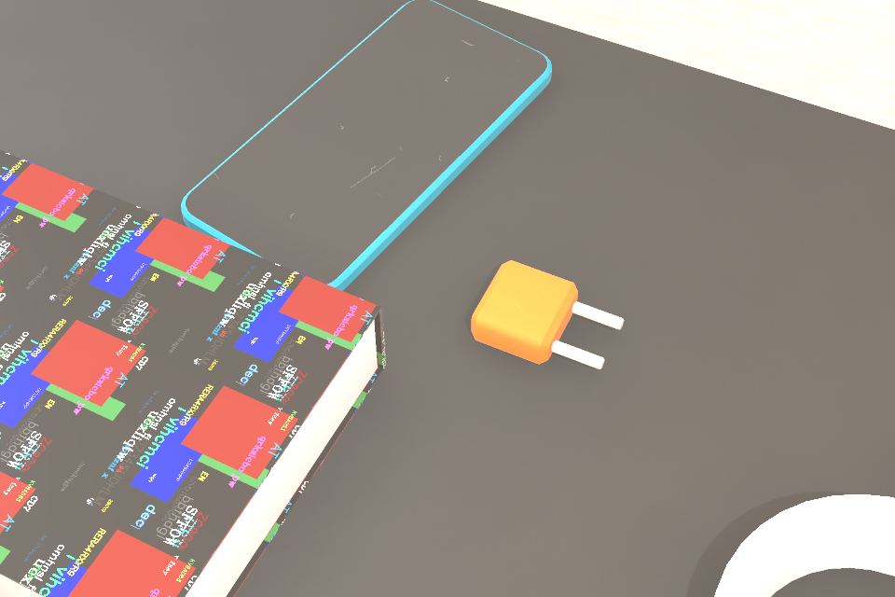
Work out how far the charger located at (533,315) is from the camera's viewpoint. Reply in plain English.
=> 478 millimetres.
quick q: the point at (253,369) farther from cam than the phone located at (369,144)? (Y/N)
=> N
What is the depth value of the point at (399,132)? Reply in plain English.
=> I'd estimate 542 millimetres.
